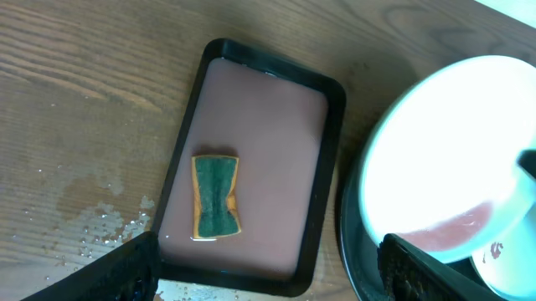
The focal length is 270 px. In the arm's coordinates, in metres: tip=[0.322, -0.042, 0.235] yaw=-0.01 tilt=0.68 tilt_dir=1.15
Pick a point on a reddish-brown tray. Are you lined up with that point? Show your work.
Reddish-brown tray: at (268, 125)
Spot straight below the gripper: (207, 209)
Offset right in the image ≈ 0.074 m
Offset up in the image ≈ 0.106 m
Image right, in the arm's axes = (cos(yaw), sin(yaw)) = (cos(-0.01), sin(-0.01)) = (1.000, -0.010)
Image up, in the arm's axes = (-sin(yaw), cos(yaw)) = (0.010, 1.000)
Move = offset right · image right + offset up · image up = 0.074 · (1.000, -0.010) + 0.106 · (0.010, 1.000) = (0.075, 0.105) m
New position = tip + move = (0.322, -0.042) + (0.075, 0.105) = (0.397, 0.063) m
Distance to move = √(0.075² + 0.105²) = 0.129 m
Lined up (within 0.02 m)? 0.129 ≥ 0.02, so no
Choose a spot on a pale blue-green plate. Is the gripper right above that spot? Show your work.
Pale blue-green plate: at (453, 143)
Spot straight below the gripper: (207, 209)
Offset right in the image ≈ 0.204 m
Offset up in the image ≈ 0.066 m
Image right, in the arm's axes = (cos(yaw), sin(yaw)) = (cos(-0.01), sin(-0.01)) = (1.000, -0.010)
Image up, in the arm's axes = (-sin(yaw), cos(yaw)) = (0.010, 1.000)
Move = offset right · image right + offset up · image up = 0.204 · (1.000, -0.010) + 0.066 · (0.010, 1.000) = (0.205, 0.064) m
New position = tip + move = (0.322, -0.042) + (0.205, 0.064) = (0.527, 0.022) m
Distance to move = √(0.205² + 0.064²) = 0.215 m
Lined up (within 0.02 m)? 0.215 ≥ 0.02, so no
